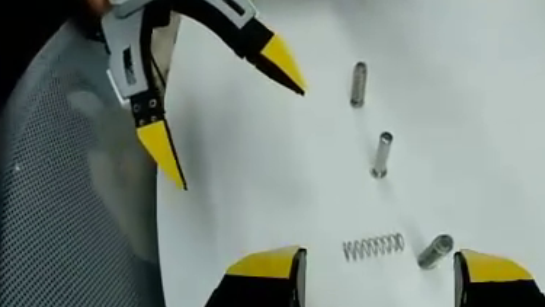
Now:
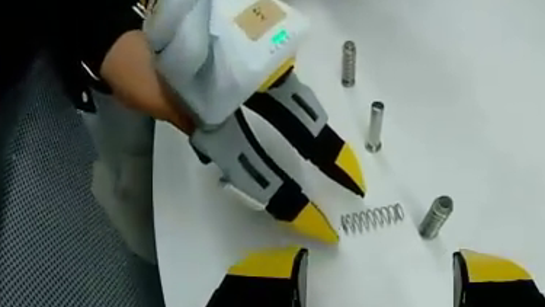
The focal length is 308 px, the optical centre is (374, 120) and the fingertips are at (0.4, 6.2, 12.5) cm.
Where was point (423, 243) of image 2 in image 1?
[422, 272]
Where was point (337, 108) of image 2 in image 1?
[344, 128]
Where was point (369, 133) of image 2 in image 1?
[376, 160]
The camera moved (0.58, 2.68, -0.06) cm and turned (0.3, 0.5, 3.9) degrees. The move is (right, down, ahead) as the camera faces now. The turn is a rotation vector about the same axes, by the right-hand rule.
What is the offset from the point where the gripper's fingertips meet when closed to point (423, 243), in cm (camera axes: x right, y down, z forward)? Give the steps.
In image 1: (422, 272)
Lens distortion: too large to triangulate
Depth ≈ 24.6 cm
Right of the camera ≈ 4.2 cm
Down from the camera ≈ 10.5 cm
From the fingertips = (right, down, depth) - fingertips = (4.2, 10.5, 24.6) - (0.4, 6.2, 12.5) = (3.8, 4.3, 12.1) cm
Would closing now pinch that exact spot? no
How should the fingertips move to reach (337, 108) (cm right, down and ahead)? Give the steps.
In image 1: (344, 128)
Lens distortion: small
Without the rotation = (344, 128) rotated by (-0.3, -0.5, -3.9) degrees = (342, 132)
Shift in y = 132 - 108 = 24 px
Pixels from centre = 132 - 120 = 12 px
Depth = (focal length * move down - pixels from centre * move ahead) / shift = (308 * 2.68 - 12 * (-0.06)) / 24 = (825.44 - (-0.72)) / 24 = 826.16 / 24 = 34.4 cm
Right of the camera = (x - centre x) * depth / focal length = (337 - 374) * 34.4 / 308 = -4.1 cm
Down from the camera = (y - centre y) * depth / focal length = (108 - 120) * 34.4 / 308 = -1.3 cm
From the fingertips = (right, down, depth) - fingertips = (-4.1, -1.3, 34.4) - (0.4, 6.2, 12.5) = (-4.5, -7.5, 21.9) cm
Would closing now pinch that exact spot? no
